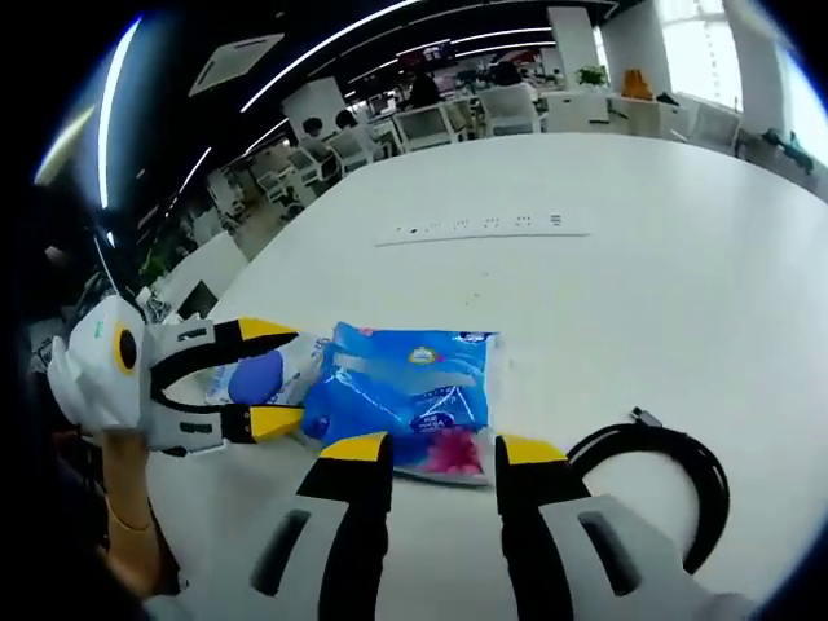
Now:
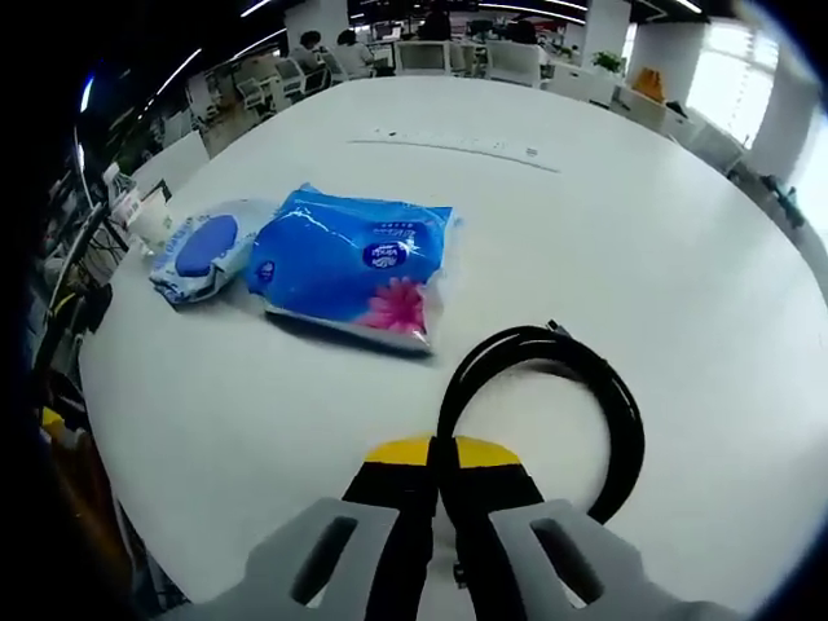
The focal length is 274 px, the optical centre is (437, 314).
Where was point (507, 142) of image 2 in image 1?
[528, 213]
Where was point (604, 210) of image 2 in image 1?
[640, 265]
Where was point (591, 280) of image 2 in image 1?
[641, 359]
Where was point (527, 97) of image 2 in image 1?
[532, 147]
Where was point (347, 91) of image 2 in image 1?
[360, 182]
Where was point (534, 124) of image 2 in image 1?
[548, 180]
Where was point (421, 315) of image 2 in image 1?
[476, 457]
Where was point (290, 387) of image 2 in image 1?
hidden
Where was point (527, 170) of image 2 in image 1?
[555, 243]
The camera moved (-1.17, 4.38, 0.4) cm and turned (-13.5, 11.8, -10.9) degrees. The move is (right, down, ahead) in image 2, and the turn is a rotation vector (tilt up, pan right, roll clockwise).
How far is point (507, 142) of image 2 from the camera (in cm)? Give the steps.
In image 1: (528, 213)
Lens distortion: too large to triangulate
Depth ~ 31.8 cm
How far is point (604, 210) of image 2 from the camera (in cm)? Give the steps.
In image 1: (640, 265)
Lens distortion: too large to triangulate
Depth ~ 24.1 cm
